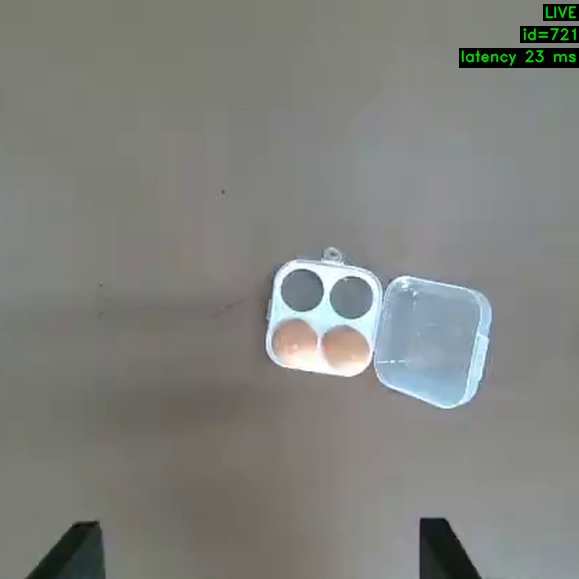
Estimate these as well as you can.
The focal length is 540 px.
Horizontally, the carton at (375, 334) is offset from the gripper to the right.
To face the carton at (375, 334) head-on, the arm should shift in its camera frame up.
